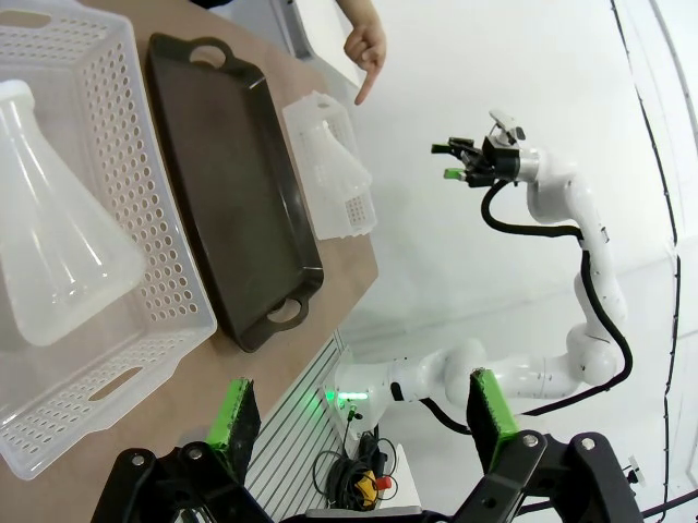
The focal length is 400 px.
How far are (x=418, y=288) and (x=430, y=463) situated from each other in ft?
3.077

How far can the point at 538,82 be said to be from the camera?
1386 mm

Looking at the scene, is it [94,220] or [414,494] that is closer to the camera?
[94,220]

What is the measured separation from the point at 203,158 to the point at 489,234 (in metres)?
1.430

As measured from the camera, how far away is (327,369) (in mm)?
1035

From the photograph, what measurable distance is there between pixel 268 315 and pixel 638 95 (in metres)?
1.705

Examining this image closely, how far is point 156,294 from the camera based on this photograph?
0.316 m

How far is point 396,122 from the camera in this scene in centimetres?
163.1

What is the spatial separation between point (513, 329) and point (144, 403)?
172.2 centimetres

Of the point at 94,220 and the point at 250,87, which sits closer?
the point at 94,220

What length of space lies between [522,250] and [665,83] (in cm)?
103.8

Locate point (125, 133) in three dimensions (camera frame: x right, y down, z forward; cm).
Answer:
(-18.6, -11.1, 28.1)

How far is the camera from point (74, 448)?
0.727 feet

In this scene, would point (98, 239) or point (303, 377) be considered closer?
point (98, 239)

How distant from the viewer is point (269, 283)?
0.548 meters

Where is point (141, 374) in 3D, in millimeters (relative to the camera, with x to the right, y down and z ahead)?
(-141, 73, 236)

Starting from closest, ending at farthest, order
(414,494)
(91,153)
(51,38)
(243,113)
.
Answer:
1. (51,38)
2. (91,153)
3. (243,113)
4. (414,494)

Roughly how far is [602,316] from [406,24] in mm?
1430

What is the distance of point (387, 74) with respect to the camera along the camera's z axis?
5.175ft

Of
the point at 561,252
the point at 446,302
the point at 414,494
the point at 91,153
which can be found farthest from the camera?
the point at 446,302

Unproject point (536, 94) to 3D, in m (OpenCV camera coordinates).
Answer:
(0.778, -0.716, 1.404)

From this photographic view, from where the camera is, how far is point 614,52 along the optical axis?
1.216m

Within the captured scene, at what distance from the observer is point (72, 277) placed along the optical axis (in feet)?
0.624
